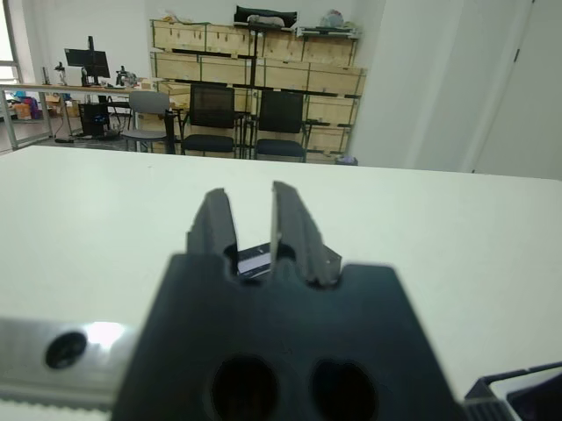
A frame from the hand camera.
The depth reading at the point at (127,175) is 0.5 m.
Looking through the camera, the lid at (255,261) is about 0.2 m away.
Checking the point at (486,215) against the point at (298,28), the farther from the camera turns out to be the point at (298,28).
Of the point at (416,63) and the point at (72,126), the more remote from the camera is the point at (72,126).
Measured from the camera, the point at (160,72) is 2.6 m away.
